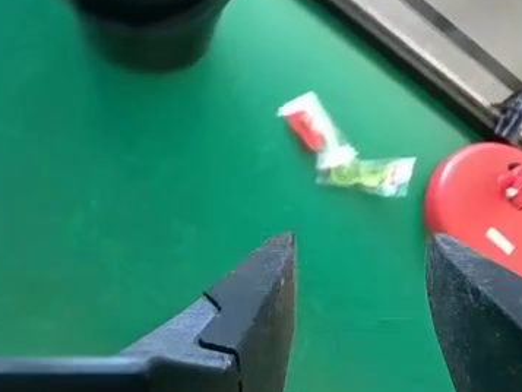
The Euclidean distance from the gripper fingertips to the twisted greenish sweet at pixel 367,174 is 30.2 cm.
